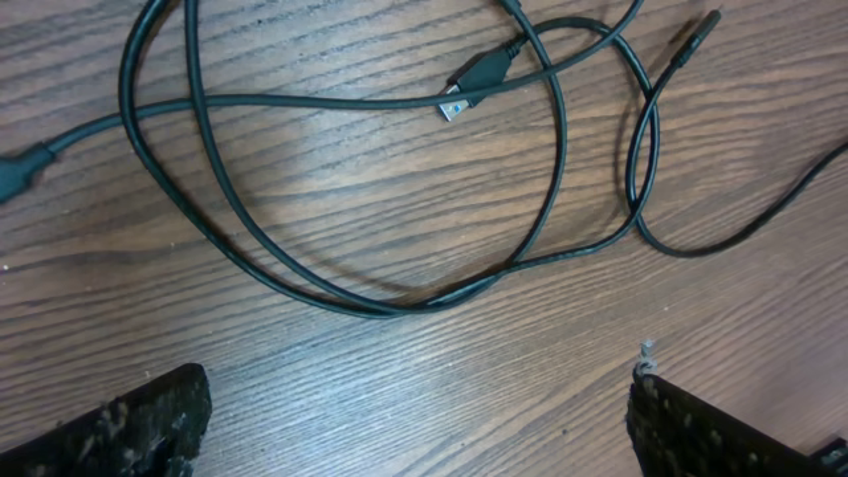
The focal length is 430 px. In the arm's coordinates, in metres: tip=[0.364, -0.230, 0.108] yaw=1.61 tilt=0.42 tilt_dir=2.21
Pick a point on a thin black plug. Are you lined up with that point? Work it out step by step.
Thin black plug: pixel (21, 166)
Going straight down, the gripper lands at: (337, 259)
Gap right in the picture ≈ -0.110 m
Gap up in the picture ≈ 0.043 m
Picture right, in the arm's axes = (cos(yaw), sin(yaw)) = (cos(1.61), sin(1.61)) = (-0.039, 0.999)
Picture up, in the arm's axes = (-sin(yaw), cos(yaw)) = (-0.999, -0.039)
Move = gap right * picture right + gap up * picture up = -0.110 * (-0.039, 0.999) + 0.043 * (-0.999, -0.039) = (-0.039, -0.112) m
New position = tip + move = (0.364, -0.230) + (-0.039, -0.112) = (0.325, -0.342) m
Distance to move = sqrt((-0.039)^2 + (-0.112)^2) = 0.119 m
Lined up (within 0.02 m)? 0.119 >= 0.02, so no
